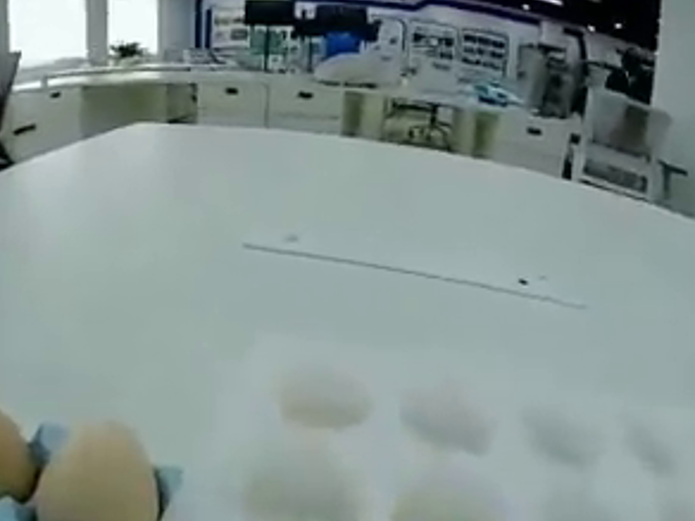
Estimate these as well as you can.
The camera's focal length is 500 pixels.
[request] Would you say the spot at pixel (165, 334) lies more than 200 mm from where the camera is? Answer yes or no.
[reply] yes
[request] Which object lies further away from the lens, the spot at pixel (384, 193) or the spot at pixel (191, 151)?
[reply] the spot at pixel (191, 151)
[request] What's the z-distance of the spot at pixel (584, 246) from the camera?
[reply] approx. 547 mm
